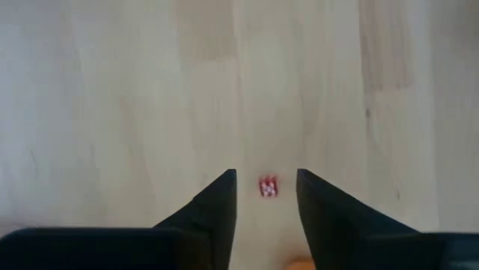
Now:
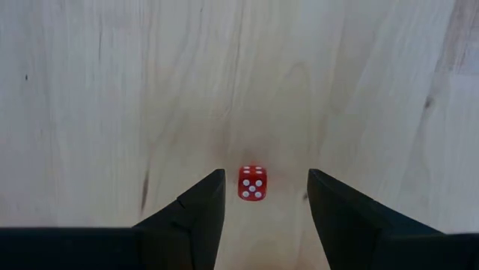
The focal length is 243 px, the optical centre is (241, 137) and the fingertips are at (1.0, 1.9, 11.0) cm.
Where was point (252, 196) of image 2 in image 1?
[269, 194]
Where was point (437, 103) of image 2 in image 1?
[373, 113]
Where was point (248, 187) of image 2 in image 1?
[265, 188]
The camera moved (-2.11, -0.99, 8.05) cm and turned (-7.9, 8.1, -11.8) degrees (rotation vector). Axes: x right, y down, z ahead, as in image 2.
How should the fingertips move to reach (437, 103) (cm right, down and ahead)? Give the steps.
In image 1: (373, 113)
Lens distortion: small
With the camera's turn undone = (373, 113) rotated by (7.9, -8.1, 11.8) degrees = (338, 104)
Shift in x = 338 − 437 = -99 px
Pixels from centre = 338 − 241 = 97 px
Depth = (focal length × move right − pixels from centre × move ahead) / shift = (243 × (-2.11) − 97 × 8.05) / (-99) = (-512.73 − 780.85) / (-99) = -1293.58 / (-99) = 13.1 cm
Right of the camera = (x − centre x) × depth / focal length = (437 − 241) × 13.1 / 243 = 10.6 cm
Down from the camera = (y − centre y) × depth / focal length = (103 − 137) × 13.1 / 243 = -1.8 cm
Offset = (right, down, depth) − fingertips = (10.6, -1.8, 13.1) − (1.0, 1.9, 11.0) = (9.6, -3.7, 2.1) cm
Is that point where the fingertips would close? no
